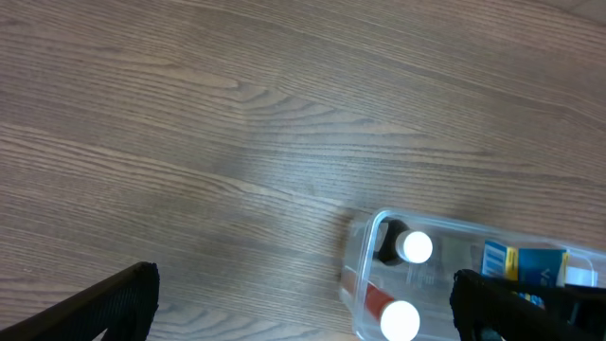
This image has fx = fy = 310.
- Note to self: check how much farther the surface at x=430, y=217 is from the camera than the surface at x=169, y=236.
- Close to 5.7 cm.
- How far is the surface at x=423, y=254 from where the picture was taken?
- The surface at x=423, y=254 sits about 29.5 cm away.
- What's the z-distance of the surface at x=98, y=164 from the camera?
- 36.0 cm, roughly.
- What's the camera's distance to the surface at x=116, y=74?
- 37.0 cm from the camera.
